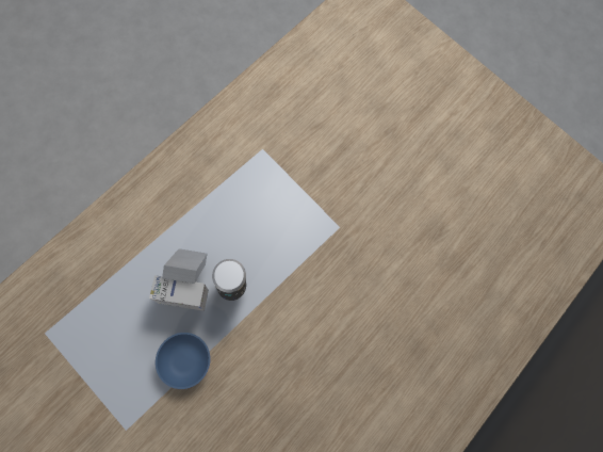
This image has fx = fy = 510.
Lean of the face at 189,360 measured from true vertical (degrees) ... 90
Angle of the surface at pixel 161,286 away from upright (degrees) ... 90
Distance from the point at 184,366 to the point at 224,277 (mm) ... 199
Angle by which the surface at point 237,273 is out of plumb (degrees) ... 88
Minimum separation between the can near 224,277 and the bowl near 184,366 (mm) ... 77
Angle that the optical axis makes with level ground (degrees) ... 75
